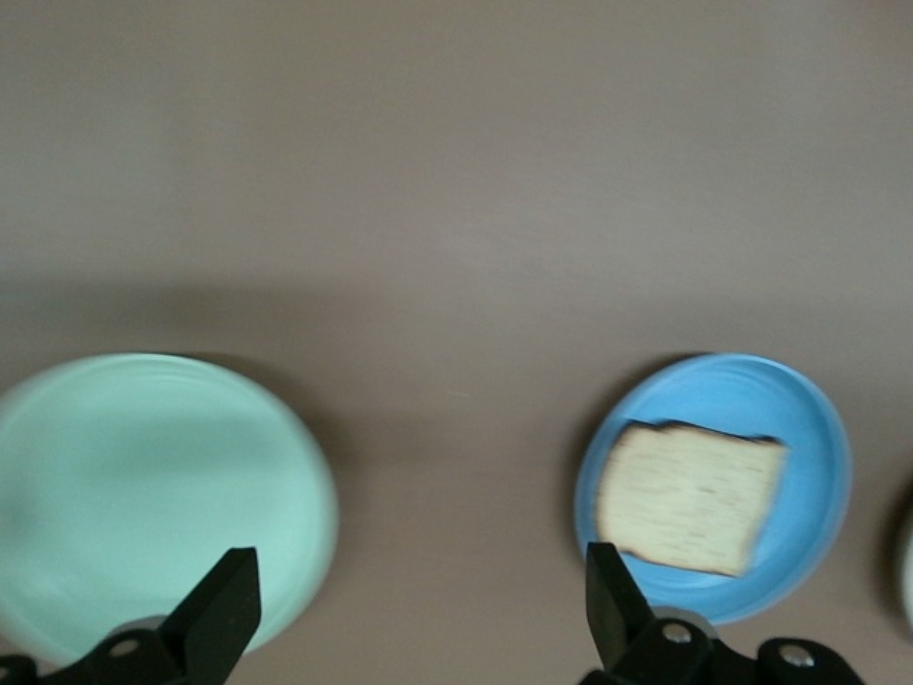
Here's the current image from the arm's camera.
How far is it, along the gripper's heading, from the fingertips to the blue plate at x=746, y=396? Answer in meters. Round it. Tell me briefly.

Around 0.24 m forward.

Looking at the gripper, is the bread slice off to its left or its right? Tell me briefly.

Pretty sure it's right.

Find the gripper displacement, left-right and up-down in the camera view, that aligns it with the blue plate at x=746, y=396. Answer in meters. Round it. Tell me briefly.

0.22 m right and 0.01 m up, roughly.

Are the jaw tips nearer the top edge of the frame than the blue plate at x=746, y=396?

No.

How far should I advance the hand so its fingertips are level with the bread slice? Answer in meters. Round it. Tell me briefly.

About 0.22 m.

